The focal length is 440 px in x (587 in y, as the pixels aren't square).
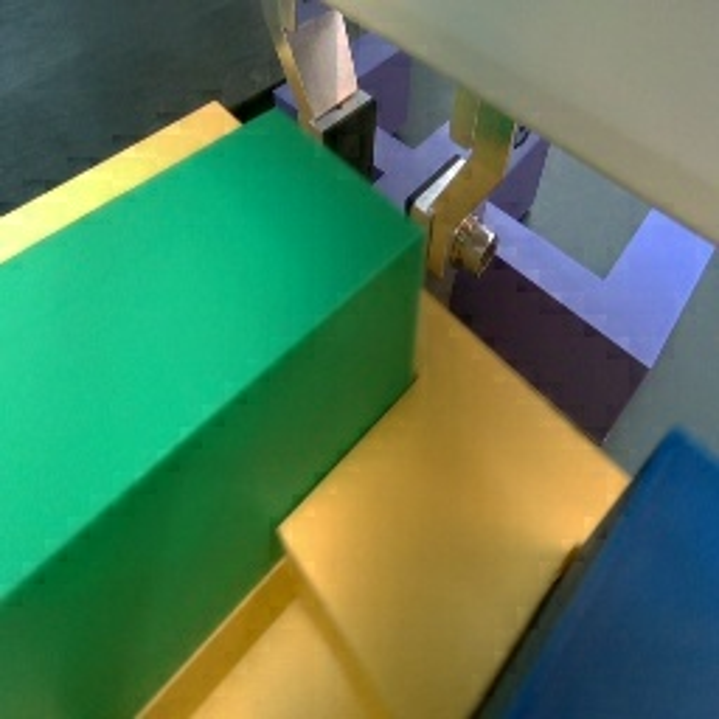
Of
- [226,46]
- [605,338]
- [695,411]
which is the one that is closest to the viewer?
[605,338]

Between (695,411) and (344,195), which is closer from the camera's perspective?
(344,195)

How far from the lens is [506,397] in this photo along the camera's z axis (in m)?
0.080

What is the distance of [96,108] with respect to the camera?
7.64 inches

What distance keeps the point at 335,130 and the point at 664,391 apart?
125mm

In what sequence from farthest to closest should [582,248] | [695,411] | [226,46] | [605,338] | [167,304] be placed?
[226,46], [582,248], [695,411], [605,338], [167,304]

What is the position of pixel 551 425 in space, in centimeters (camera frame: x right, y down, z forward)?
(3.5, 0.8, 7.7)

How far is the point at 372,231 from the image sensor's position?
62mm

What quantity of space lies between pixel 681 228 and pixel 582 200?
0.056 meters

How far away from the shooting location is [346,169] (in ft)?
0.226

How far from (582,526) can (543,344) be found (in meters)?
0.075

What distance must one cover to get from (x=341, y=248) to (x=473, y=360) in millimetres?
36

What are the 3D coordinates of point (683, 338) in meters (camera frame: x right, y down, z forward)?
(0.119, -0.006, 0.156)

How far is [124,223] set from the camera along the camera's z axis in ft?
0.207

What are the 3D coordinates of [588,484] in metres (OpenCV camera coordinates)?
(0.039, 0.015, 0.072)

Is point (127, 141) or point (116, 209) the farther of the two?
point (127, 141)

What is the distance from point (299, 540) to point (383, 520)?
1.3 centimetres

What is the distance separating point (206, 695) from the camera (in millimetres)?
79

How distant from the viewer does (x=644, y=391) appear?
146 mm

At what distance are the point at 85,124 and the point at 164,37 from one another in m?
0.049

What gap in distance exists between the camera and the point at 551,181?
20.2cm

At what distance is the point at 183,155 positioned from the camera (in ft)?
0.397

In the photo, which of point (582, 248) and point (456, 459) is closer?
point (456, 459)
